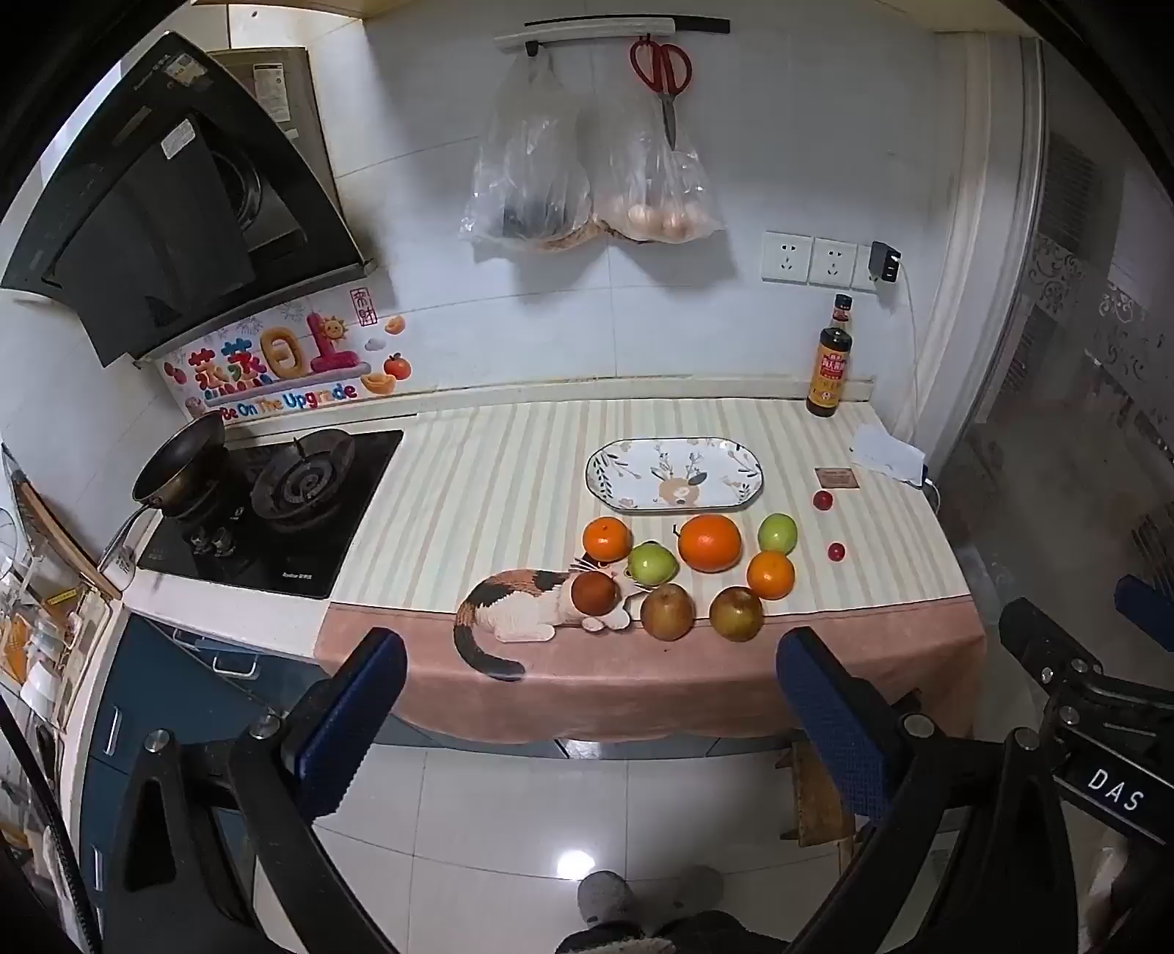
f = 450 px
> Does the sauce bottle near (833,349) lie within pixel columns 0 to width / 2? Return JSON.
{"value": "no"}
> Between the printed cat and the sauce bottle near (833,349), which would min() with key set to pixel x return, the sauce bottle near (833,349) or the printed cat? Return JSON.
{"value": "the printed cat"}
